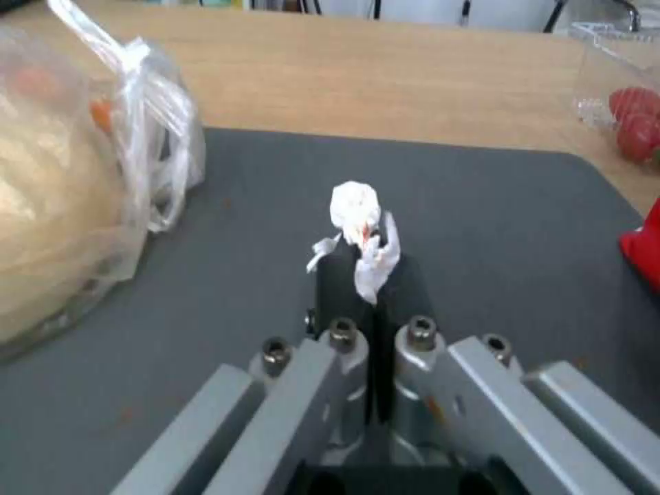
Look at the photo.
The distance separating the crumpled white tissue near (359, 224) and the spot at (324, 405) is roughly 66 millimetres.
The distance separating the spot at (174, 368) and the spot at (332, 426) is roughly 67 millimetres.
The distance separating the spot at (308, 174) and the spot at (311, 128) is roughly 46 millimetres.
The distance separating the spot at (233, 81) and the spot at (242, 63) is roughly 31 millimetres.
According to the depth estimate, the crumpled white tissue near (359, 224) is 132 millimetres from the camera.
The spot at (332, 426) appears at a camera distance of 83 millimetres.
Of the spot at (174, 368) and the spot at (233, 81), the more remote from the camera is the spot at (233, 81).
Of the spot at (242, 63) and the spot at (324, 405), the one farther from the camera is the spot at (242, 63).
